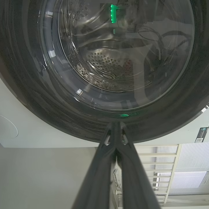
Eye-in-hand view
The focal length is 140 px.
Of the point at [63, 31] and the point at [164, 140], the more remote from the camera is the point at [164, 140].
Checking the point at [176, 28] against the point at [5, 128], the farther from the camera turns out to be the point at [5, 128].
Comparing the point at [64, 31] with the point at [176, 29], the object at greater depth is the point at [64, 31].
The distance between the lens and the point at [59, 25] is 315 mm.
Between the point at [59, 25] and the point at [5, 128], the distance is 358 mm.
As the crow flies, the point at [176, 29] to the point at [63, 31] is 240 mm.
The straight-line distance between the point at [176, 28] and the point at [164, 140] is 290 mm.
